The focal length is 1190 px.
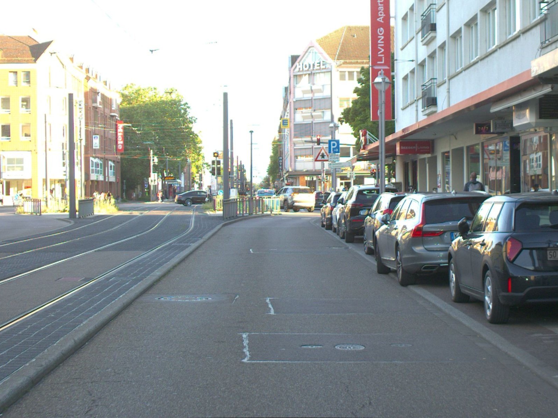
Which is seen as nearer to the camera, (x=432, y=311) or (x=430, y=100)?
(x=432, y=311)

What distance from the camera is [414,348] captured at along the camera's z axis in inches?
460

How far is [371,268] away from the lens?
76.3ft

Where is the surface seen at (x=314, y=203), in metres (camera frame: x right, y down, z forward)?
(2.22, -0.33, 75.99)

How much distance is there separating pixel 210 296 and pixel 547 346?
6746 millimetres

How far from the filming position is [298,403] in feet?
28.2

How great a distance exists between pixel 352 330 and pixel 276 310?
7.06ft

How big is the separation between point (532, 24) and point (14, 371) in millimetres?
23099

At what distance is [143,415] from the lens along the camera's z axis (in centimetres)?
815

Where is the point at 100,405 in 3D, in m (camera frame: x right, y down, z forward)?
(-1.28, 1.41, 8.59)

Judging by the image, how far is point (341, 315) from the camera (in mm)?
14725

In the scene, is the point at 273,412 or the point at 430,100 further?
the point at 430,100

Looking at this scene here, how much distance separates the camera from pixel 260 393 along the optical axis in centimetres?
918

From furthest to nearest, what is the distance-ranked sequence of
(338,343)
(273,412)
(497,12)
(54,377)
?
(497,12)
(338,343)
(54,377)
(273,412)

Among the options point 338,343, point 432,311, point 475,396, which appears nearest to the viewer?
point 475,396

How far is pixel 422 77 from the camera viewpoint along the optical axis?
5401 centimetres

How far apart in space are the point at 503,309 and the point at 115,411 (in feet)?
19.6

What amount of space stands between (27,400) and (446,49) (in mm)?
39043

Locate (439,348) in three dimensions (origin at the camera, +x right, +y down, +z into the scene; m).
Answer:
(1.58, 1.36, 11.74)

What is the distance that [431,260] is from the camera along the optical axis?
18102mm

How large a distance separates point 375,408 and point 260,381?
136cm

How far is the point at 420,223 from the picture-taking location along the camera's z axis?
18162 millimetres

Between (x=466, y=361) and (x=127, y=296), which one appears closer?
(x=466, y=361)
